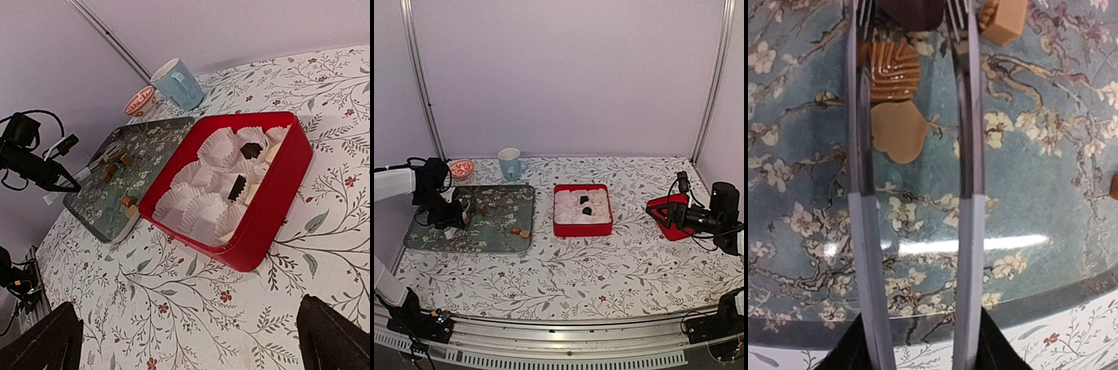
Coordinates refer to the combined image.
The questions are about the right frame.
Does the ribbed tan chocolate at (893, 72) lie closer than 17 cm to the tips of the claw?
Yes
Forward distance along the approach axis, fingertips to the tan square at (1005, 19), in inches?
To be level with the tan square at (1005, 19), the gripper must still advance 2.2 in.
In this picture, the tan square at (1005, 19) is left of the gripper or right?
To line up with the tan square at (1005, 19), the gripper must shift right.
